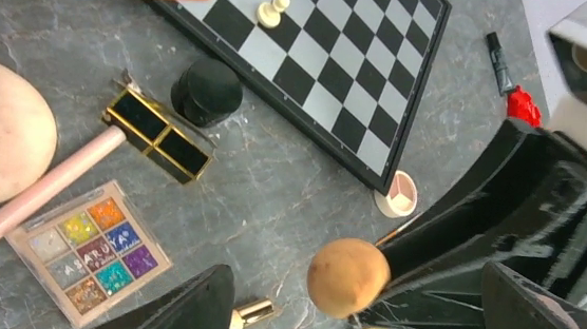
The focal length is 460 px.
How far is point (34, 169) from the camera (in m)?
0.273
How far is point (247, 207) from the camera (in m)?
0.379
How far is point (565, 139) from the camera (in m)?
0.223
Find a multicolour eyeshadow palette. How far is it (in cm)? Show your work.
Pixel: (91, 253)
Edge pixels: (59, 207), (121, 299)
Span in the image = √((121 - 59)² + (299 - 207)²) = 111 px
Real span ≈ 7.0 cm
Depth = focal length × real span / span in the image = 460 × 7.0 / 111 = 29.0 cm
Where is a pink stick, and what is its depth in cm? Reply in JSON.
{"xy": [29, 201], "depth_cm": 27.0}
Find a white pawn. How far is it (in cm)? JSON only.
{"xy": [270, 8], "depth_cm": 38.8}
